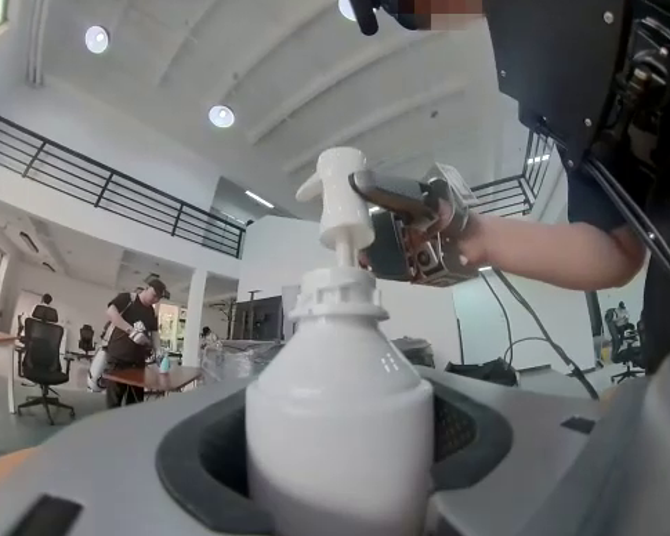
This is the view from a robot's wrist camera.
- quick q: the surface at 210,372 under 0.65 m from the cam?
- no
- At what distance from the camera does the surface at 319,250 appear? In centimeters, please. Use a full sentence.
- The depth of the surface at 319,250 is 363.3 cm.
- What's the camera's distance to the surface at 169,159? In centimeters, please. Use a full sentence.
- The surface at 169,159 appears at a camera distance of 394.2 cm.
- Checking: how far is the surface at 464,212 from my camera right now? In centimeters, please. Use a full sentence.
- The surface at 464,212 is at a depth of 19.9 cm.
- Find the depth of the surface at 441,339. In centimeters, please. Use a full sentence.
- In this image, the depth of the surface at 441,339 is roughly 220.2 cm.
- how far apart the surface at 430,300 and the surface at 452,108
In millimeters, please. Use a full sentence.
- From the surface at 430,300 to the surface at 452,108 it is 5298 mm.
